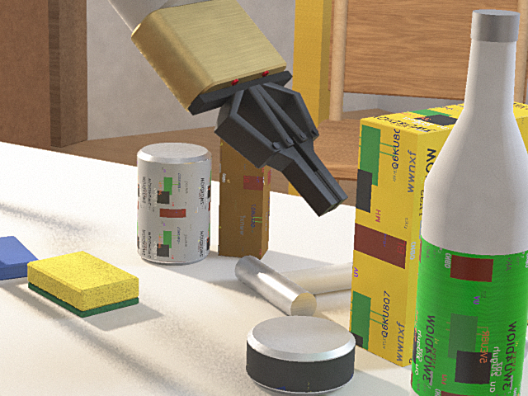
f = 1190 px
Prompt: I'd like to know how much farther the spot at column 61, row 294 is than the spot at column 285, row 383 from where the camera is. Report lengths in millimeters. Number only.
Response: 163

Prompt: Which object, the bottle at column 476, row 234 or the sponge at column 83, row 284, has more distance to the camera?
Response: sponge

Prompt: Can you tell how far the spot at column 172, row 82 is from the camera? Report lengths in millimeters. Number only.
Response: 699

